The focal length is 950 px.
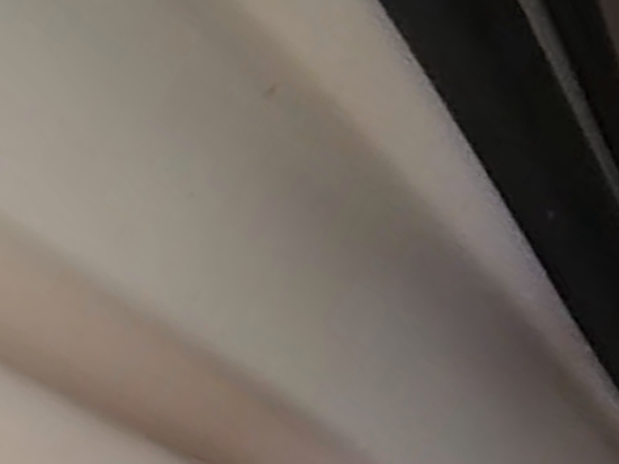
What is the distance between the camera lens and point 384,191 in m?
0.22

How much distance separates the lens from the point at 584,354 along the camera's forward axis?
258mm

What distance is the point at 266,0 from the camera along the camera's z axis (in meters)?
0.20

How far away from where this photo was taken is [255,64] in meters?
0.21

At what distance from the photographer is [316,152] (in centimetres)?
21.7

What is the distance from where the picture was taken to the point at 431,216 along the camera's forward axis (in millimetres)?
229
